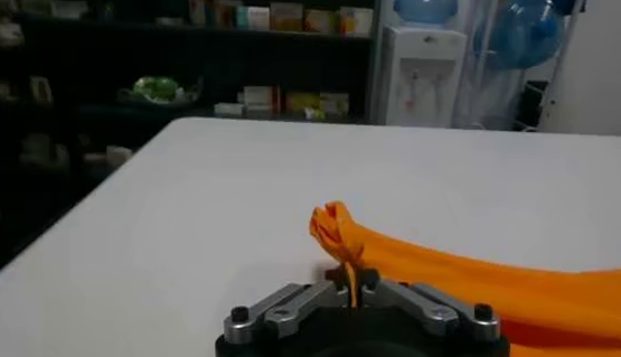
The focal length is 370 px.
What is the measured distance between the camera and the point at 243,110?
69.74 inches

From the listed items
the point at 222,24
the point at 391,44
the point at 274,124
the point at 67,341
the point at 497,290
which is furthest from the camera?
the point at 222,24

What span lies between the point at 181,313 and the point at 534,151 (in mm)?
541

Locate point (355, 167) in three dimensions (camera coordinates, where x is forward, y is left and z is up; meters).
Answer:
(0.482, -0.059, 0.014)

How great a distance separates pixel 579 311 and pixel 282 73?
177.8 cm

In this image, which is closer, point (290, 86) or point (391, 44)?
point (391, 44)

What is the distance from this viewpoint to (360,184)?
44.0 cm

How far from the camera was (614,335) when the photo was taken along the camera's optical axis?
0.240 metres

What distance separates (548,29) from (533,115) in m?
0.533

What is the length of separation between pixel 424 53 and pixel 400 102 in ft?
0.720

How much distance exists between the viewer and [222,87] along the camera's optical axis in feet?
6.305

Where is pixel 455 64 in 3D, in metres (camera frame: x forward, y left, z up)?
(1.496, -0.598, 0.468)

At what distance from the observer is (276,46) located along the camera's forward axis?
71.99 inches

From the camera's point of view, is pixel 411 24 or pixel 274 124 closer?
pixel 274 124

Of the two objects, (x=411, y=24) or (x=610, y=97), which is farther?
(x=610, y=97)

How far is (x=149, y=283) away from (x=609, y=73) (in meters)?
2.350

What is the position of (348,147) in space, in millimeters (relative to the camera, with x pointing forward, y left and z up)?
(542, -56, 46)

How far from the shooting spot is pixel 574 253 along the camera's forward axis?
0.325 metres

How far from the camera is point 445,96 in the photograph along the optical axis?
5.133 ft

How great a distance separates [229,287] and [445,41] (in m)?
1.457

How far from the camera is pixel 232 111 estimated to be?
1744 millimetres

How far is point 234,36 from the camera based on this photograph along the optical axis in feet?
5.948

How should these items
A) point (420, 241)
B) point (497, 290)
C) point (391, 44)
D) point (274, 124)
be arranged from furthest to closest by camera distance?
point (391, 44) → point (274, 124) → point (420, 241) → point (497, 290)
